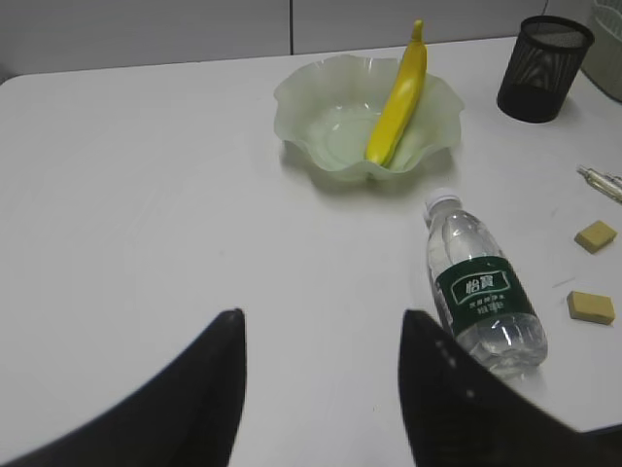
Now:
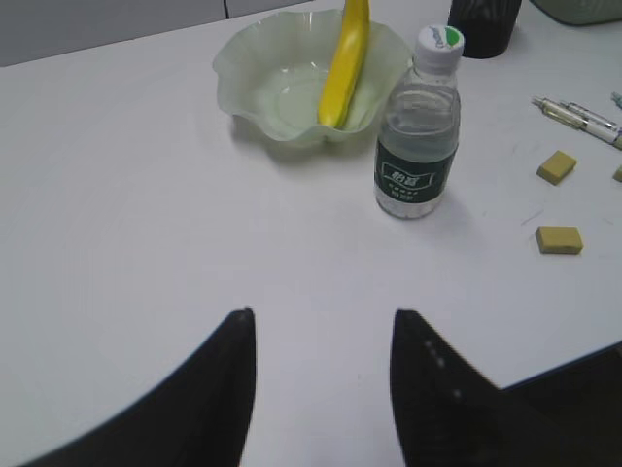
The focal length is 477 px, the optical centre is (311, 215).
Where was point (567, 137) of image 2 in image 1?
[609, 209]
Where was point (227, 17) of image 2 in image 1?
[292, 53]
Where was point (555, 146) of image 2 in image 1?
[596, 215]
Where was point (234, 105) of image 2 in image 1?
[288, 132]
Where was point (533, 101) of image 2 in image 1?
[578, 170]
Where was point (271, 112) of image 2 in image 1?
[321, 144]
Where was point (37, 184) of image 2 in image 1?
[95, 179]
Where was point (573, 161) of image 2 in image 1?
[614, 233]
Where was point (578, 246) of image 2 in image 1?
[610, 317]
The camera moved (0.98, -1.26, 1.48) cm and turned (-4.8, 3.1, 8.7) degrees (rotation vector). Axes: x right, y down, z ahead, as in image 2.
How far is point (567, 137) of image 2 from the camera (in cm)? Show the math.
Match in image 1: (609, 209)
Lens distortion: small
Corrected for the turn = (609, 209) rotated by (4.8, -3.1, -8.7) degrees = (569, 128)
Shift in y = 128 - 137 = -9 px, too small to triangulate
Depth ≈ 49.5 cm
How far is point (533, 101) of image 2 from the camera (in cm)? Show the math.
Match in image 1: (578, 170)
Lens distortion: small
Corrected for the turn = (578, 170) rotated by (4.8, -3.1, -8.7) degrees = (536, 94)
Shift in y = 94 - 101 = -7 px, too small to triangulate
Depth ≈ 52.9 cm
